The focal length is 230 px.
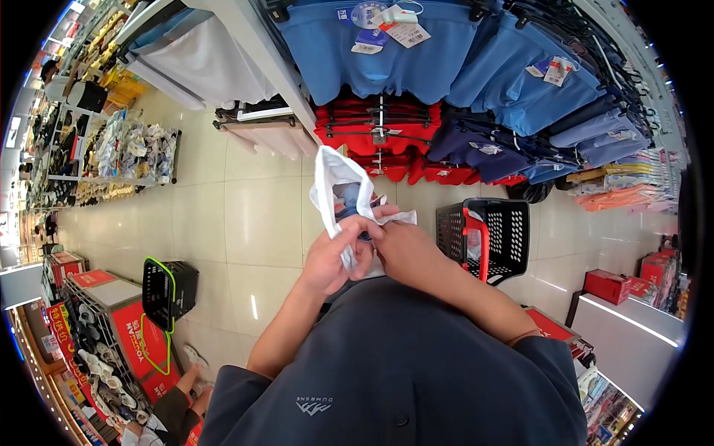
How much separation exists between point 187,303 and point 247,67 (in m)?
1.73

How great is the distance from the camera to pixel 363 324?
277mm

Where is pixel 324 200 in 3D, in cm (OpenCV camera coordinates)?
(-3.1, -2.8, 31.2)

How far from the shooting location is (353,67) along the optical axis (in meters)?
0.34

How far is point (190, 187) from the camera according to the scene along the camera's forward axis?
1.48 metres

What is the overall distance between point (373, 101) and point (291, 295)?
48.9cm

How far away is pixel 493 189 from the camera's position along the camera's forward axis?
130.2 cm

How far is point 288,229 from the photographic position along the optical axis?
1.44 metres

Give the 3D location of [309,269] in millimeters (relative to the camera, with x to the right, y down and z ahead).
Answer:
(-50, 66, 304)

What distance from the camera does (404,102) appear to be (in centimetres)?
55.4

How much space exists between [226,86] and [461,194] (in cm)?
130.7

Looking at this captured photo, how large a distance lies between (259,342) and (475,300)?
33.9 centimetres

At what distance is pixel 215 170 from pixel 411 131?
1452 millimetres

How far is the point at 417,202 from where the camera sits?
1350mm

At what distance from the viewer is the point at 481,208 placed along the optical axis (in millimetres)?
1281

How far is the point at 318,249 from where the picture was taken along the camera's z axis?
0.30 metres

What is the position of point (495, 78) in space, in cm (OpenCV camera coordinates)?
(31.5, -30.1, 33.7)
